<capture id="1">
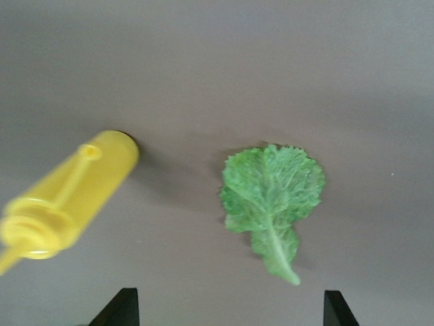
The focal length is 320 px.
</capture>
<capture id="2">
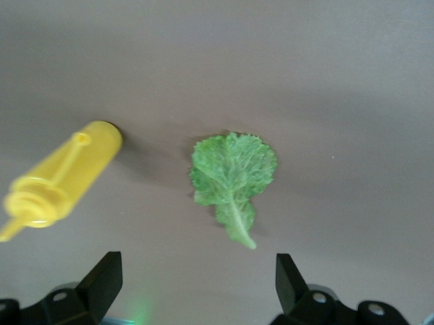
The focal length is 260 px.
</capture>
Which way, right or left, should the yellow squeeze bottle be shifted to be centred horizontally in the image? right
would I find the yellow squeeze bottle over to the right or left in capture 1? left
